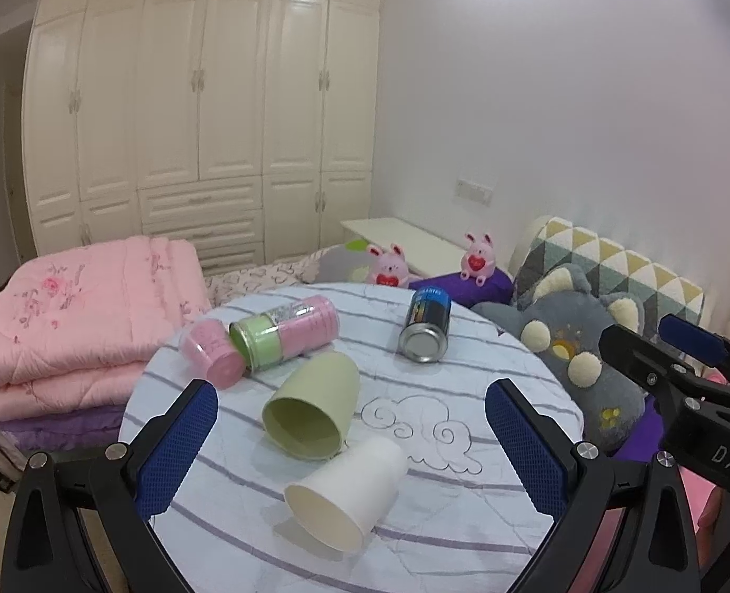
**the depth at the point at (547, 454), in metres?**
about 0.068 m

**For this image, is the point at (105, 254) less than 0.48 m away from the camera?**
no

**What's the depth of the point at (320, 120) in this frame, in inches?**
about 73.3 in

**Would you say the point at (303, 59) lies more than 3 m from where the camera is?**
no

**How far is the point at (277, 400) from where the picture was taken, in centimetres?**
about 26.4 cm

